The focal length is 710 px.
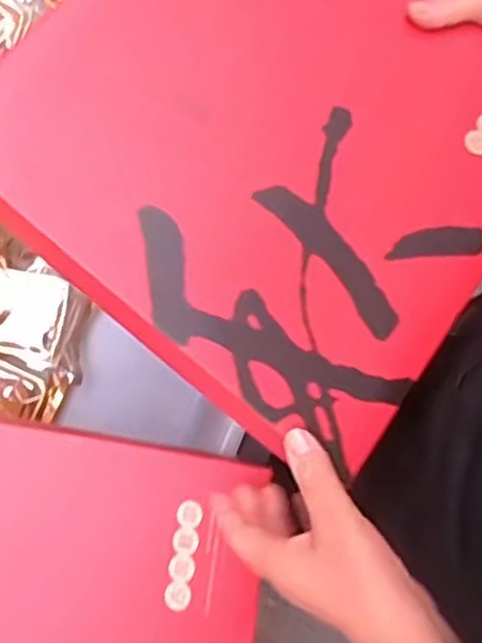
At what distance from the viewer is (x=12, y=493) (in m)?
0.54

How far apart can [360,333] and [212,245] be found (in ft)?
0.37

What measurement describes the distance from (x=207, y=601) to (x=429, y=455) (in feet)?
0.68

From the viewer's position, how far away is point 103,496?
21.87 inches

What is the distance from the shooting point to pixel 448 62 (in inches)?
20.62

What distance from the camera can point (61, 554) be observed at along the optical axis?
0.55 metres

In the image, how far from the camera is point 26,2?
0.77 metres

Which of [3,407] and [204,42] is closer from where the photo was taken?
[204,42]

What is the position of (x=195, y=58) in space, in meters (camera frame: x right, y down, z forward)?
(-0.032, -0.189, 0.489)

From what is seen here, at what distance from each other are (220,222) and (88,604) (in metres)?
0.29

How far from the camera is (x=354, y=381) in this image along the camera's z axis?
0.48m

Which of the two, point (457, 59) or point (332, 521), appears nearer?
point (332, 521)

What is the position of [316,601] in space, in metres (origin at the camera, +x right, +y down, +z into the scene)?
(0.040, 0.149, 0.428)

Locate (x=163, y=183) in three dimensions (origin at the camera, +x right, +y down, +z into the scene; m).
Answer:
(-0.051, -0.091, 0.461)

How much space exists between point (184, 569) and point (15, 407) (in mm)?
256

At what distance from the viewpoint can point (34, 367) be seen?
0.71 meters

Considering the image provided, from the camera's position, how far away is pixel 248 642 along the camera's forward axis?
0.56 meters

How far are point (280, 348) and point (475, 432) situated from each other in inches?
4.79

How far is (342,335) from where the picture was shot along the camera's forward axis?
483 millimetres

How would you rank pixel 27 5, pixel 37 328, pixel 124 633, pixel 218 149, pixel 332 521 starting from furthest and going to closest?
pixel 27 5 > pixel 37 328 > pixel 124 633 > pixel 218 149 > pixel 332 521

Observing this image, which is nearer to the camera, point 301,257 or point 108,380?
point 301,257

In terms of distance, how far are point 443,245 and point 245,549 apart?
0.24 m

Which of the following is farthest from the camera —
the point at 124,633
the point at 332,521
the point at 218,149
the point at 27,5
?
the point at 27,5
